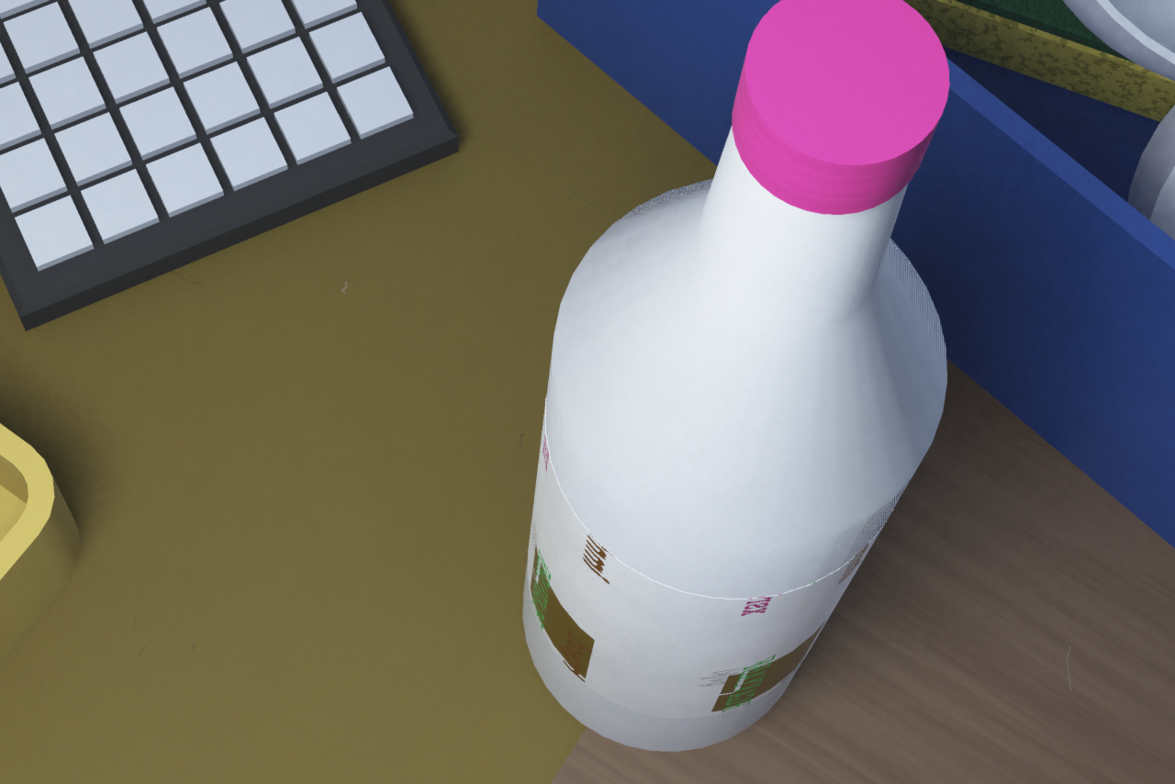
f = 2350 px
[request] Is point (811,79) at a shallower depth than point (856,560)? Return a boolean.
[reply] True
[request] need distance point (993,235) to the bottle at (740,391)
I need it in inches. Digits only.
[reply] 7.7
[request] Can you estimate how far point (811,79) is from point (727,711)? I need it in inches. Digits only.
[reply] 10.3
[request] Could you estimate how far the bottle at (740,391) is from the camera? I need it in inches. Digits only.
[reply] 16.0
